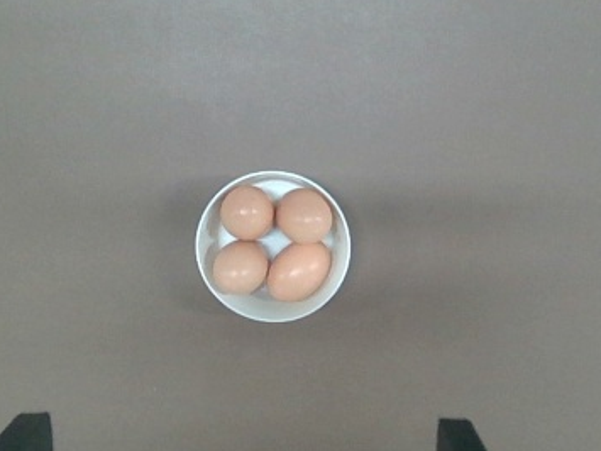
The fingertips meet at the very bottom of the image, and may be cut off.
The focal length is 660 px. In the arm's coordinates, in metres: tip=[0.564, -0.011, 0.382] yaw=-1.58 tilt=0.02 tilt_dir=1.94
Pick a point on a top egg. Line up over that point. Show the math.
Top egg: pixel (302, 217)
Where the gripper would land: (285, 219)
Gap right in the picture ≈ 0.013 m
Gap up in the picture ≈ 0.001 m
Picture right, in the arm's axes = (cos(yaw), sin(yaw)) = (cos(-1.58), sin(-1.58)) = (-0.009, -1.000)
Picture up, in the arm's axes = (-sin(yaw), cos(yaw)) = (1.000, -0.009)
Move = gap right × picture right + gap up × picture up = 0.013 × (-0.009, -1.000) + 0.001 × (1.000, -0.009) = (0.001, -0.013) m
Goal = tip + move = (0.564, -0.011) + (0.001, -0.013) = (0.565, -0.024) m
Length of the move = √(0.001² + (-0.013)²) = 0.013 m
Lined up before the move (within 0.02 m)? 0.013 < 0.02, so yes
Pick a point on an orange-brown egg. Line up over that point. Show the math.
Orange-brown egg: pixel (239, 273)
Where the gripper would land: (285, 219)
Gap right in the picture ≈ -0.035 m
Gap up in the picture ≈ -0.040 m
Picture right, in the arm's axes = (cos(yaw), sin(yaw)) = (cos(-1.58), sin(-1.58)) = (-0.009, -1.000)
Picture up, in the arm's axes = (-sin(yaw), cos(yaw)) = (1.000, -0.009)
Move = gap right × picture right + gap up × picture up = -0.035 × (-0.009, -1.000) + (-0.040) × (1.000, -0.009) = (-0.040, 0.035) m
Goal = tip + move = (0.564, -0.011) + (-0.040, 0.035) = (0.524, 0.024) m
Length of the move = √((-0.040)² + 0.035²) = 0.053 m
Lined up before the move (within 0.02 m)? 0.053 ≥ 0.02, so no
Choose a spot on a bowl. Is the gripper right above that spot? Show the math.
Bowl: pixel (261, 307)
Where the gripper would land: (285, 219)
Gap right in the picture ≈ -0.019 m
Gap up in the picture ≈ -0.072 m
Picture right, in the arm's axes = (cos(yaw), sin(yaw)) = (cos(-1.58), sin(-1.58)) = (-0.009, -1.000)
Picture up, in the arm's axes = (-sin(yaw), cos(yaw)) = (1.000, -0.009)
Move = gap right × picture right + gap up × picture up = -0.019 × (-0.009, -1.000) + (-0.072) × (1.000, -0.009) = (-0.072, 0.020) m
Goal = tip + move = (0.564, -0.011) + (-0.072, 0.020) = (0.492, 0.009) m
Length of the move = √((-0.072)² + 0.020²) = 0.075 m
Lined up (within 0.02 m)? 0.075 ≥ 0.02, so no
